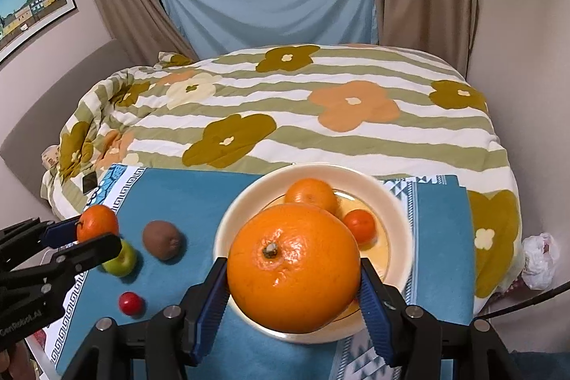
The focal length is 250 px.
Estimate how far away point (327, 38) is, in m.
1.21
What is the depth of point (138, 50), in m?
1.27
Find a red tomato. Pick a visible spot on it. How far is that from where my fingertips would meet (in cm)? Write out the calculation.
Where the fingertips would meet: at (293, 269), depth ≈ 12.9 cm
Red tomato: at (358, 221), depth ≈ 23.7 cm
Forward = object depth − fingertip depth = 23.7 − 12.9 = 10.8 cm
Right of the fingertips ≈ 6.5 cm
Down from the fingertips ≈ -1.7 cm
Total distance = √(forward² + right² + down²) = √(10.8² + 6.5² + (-1.7)²) = 12.7 cm
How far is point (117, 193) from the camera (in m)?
0.38
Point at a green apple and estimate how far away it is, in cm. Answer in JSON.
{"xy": [121, 266], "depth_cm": 25.5}
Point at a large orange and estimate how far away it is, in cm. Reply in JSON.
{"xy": [294, 259], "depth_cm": 8.7}
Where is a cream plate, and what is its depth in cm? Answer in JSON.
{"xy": [387, 208], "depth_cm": 25.2}
